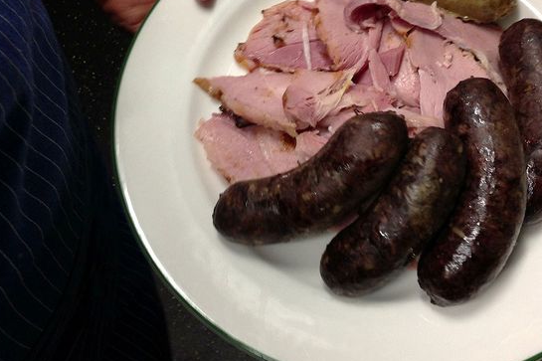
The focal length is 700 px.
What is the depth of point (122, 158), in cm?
37.4
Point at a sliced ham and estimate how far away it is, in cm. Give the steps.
Location: (338, 73)
Opposite edges: (195, 132), (493, 25)
Size in the image = sqrt((493 - 195)**2 + (132 - 25)**2) = 317 px
Real size ~ 18.2 cm
Distance from the camera = focal length * real size / size in the image = 700 * 18.2 / 317 = 40.2 cm
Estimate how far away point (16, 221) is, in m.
0.303
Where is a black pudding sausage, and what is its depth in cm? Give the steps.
Location: (479, 196)
Opposite edges: (459, 301), (495, 87)
Size in the image = sqrt((495 - 459)**2 + (301 - 87)**2) = 217 px
Real size ~ 10.1 cm
Distance from the camera = focal length * real size / size in the image = 700 * 10.1 / 217 = 32.6 cm
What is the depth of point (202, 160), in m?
0.389
